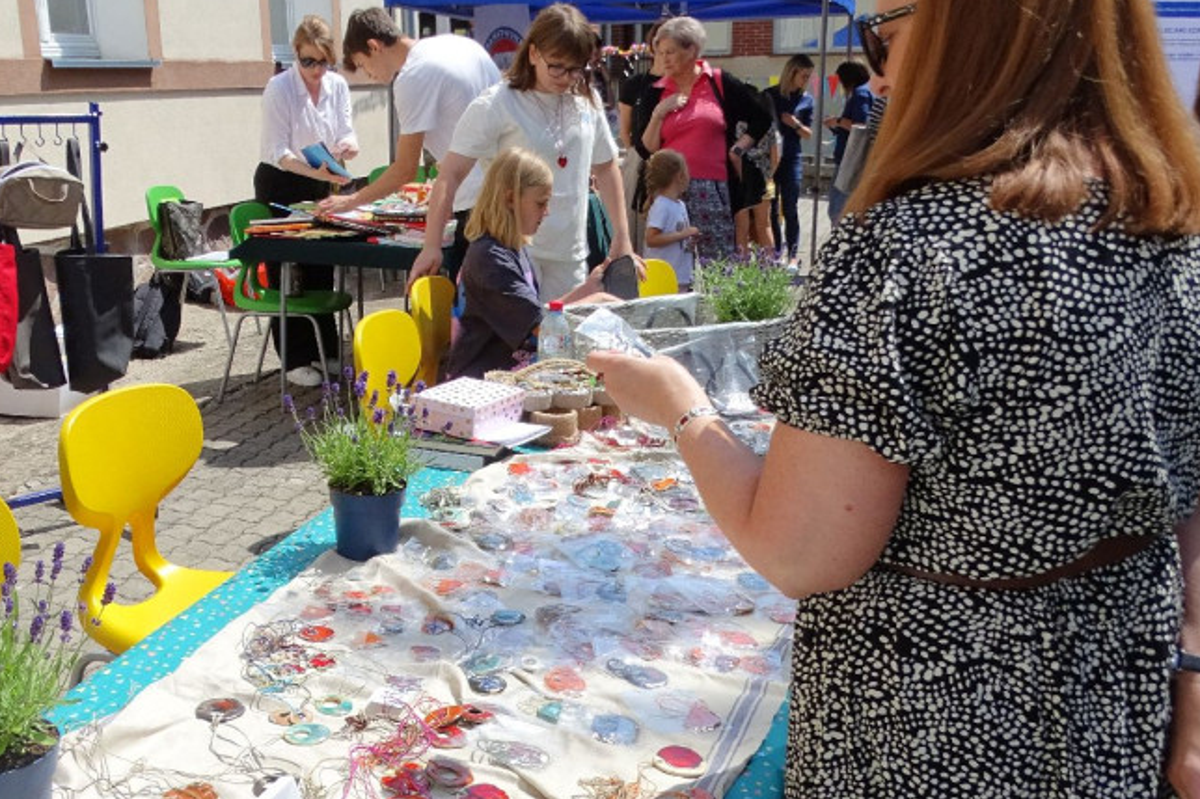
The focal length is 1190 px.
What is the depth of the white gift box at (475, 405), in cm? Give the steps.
Opposite edges: (413, 402), (522, 414)
Physical span ~ 27.8 cm
Span in the image = sqrt((522 - 413)**2 + (414 - 402)**2) = 110 px
Distance from the camera = focal length * physical span / span in the image = 1190 * 27.8 / 110 = 300.7 cm
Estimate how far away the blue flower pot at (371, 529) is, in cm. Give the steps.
Opposite edges: (330, 498), (404, 498)
Physical span ~ 14.7 cm
Span in the image = 404 - 330 = 74 px
Distance from the camera = focal length * physical span / span in the image = 1190 * 14.7 / 74 = 236.4 cm
